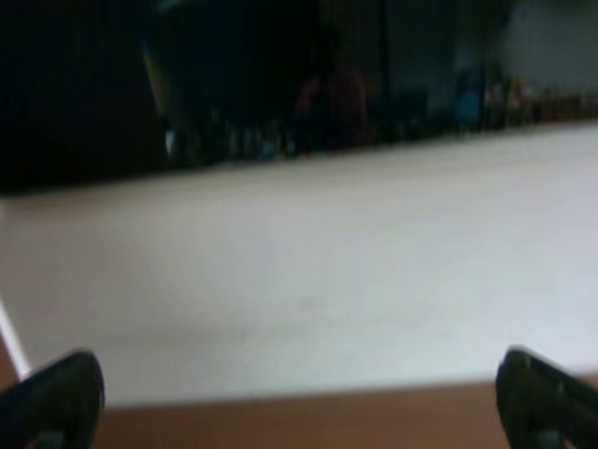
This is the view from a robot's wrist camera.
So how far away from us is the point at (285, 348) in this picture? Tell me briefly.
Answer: Approximately 0.680 metres.
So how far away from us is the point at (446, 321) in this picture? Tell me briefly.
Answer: Approximately 0.644 metres.
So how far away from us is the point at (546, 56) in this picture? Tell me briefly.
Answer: Approximately 0.542 metres.
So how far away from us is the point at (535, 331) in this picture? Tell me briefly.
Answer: Approximately 0.638 metres.
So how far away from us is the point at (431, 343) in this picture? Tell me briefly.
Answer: Approximately 0.658 metres.
